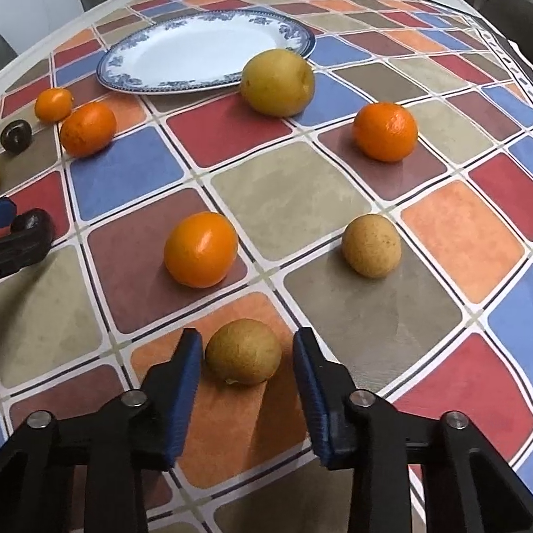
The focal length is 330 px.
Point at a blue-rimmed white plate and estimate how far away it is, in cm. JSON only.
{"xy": [202, 51], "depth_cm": 28.3}
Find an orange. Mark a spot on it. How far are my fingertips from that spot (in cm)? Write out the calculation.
Where the fingertips would meet: pixel (249, 339), depth ~ 12.9 cm
Orange: pixel (199, 254), depth ~ 13.0 cm
Ahead = object depth - fingertip depth = 13.0 - 12.9 = 0.1 cm
Right of the fingertips ~ -2.0 cm
Down from the fingertips ~ -3.5 cm
Total distance = sqrt(ahead**2 + right**2 + down**2) = sqrt(0.1**2 + (-2.0)**2 + (-3.5)**2) = 4.0 cm
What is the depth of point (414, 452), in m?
0.063
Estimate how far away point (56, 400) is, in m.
0.120
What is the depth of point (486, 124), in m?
0.215
